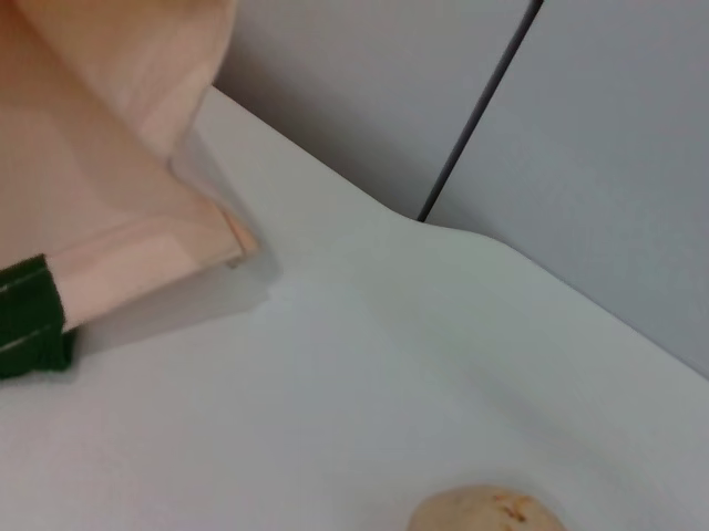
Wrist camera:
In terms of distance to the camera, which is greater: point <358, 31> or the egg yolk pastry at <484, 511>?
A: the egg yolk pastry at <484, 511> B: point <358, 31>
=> B
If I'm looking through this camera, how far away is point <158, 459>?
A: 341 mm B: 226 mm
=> B
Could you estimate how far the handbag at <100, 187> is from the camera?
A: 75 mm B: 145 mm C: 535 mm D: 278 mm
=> D
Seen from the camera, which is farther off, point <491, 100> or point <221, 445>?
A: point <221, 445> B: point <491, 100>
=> B
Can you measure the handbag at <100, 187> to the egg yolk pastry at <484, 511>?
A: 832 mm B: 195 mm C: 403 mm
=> B
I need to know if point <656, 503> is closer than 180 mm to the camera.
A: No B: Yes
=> A
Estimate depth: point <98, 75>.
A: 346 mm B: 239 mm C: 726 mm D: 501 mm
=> B
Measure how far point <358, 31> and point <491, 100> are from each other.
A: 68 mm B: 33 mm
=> A
